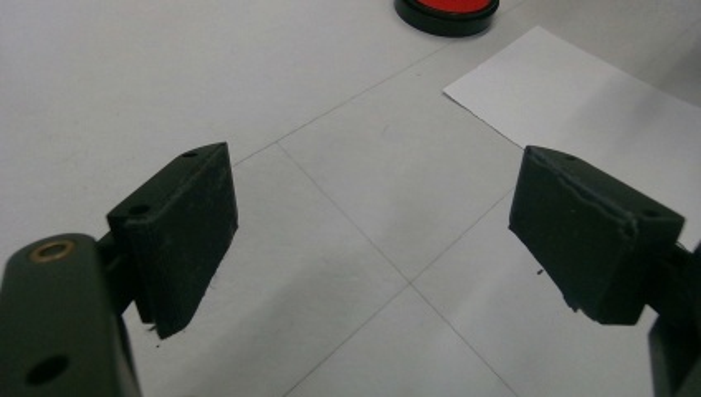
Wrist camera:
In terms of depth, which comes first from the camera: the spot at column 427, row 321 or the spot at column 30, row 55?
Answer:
The spot at column 427, row 321 is closer.
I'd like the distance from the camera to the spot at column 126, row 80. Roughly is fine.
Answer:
Roughly 19 centimeters.
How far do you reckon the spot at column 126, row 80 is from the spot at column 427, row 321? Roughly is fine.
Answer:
The distance is about 19 centimeters.
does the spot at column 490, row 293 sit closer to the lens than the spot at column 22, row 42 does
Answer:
yes
